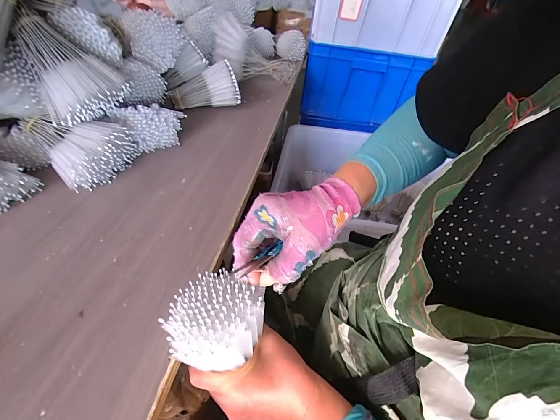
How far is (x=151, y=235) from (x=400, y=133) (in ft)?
1.055

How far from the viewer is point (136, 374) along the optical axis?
0.800 feet

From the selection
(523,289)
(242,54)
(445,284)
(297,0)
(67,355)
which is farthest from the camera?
(297,0)

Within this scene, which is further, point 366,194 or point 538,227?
point 366,194

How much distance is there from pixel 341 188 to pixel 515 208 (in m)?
0.134

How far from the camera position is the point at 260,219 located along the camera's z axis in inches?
9.88

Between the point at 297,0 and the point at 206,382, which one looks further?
the point at 297,0

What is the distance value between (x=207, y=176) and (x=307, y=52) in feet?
2.061

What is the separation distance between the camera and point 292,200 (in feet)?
0.851

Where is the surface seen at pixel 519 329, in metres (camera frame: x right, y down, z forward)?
(0.122, 0.061, 0.143)

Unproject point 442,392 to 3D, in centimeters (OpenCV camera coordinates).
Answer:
(10.2, 11.5, 17.7)

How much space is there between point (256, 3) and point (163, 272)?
2.605 meters

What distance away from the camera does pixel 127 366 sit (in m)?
0.248

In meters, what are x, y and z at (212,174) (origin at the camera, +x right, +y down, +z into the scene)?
(-0.109, -0.058, 0.454)

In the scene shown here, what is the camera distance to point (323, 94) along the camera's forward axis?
97.2cm

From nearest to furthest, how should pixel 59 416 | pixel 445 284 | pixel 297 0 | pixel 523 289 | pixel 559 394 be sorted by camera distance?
pixel 559 394
pixel 523 289
pixel 445 284
pixel 59 416
pixel 297 0

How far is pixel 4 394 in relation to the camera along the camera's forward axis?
0.746 ft

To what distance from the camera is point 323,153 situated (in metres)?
0.951

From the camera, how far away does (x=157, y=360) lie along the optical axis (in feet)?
0.830

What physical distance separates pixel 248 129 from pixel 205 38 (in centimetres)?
33.7

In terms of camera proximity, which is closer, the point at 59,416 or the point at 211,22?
the point at 59,416

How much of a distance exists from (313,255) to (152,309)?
0.176 m

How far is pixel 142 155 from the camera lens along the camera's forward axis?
0.475 metres
